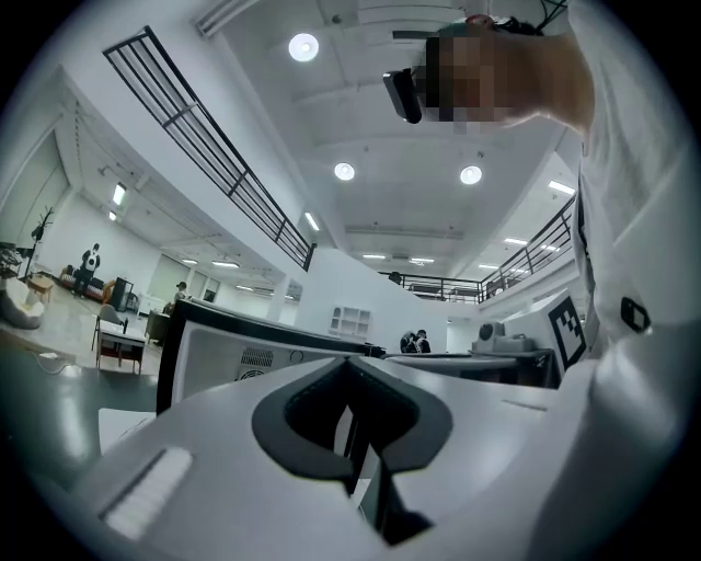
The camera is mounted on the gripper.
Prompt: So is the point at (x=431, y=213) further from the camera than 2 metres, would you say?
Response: Yep

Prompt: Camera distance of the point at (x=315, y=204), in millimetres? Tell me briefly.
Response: Seen from the camera, the point at (x=315, y=204) lies at a depth of 4791 millimetres.

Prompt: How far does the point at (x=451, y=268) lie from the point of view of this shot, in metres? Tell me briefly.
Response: The estimated depth of the point at (x=451, y=268) from the camera is 5.843 metres.

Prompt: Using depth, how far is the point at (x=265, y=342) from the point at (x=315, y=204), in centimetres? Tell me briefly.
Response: Straight-line distance, the point at (x=265, y=342) to the point at (x=315, y=204): 516.8 centimetres.

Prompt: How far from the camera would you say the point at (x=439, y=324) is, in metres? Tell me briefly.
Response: From where the picture was taken, the point at (x=439, y=324) is about 3.447 metres away.

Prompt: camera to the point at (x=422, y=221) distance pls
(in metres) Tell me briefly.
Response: The point at (x=422, y=221) appears at a camera distance of 5.125 metres.

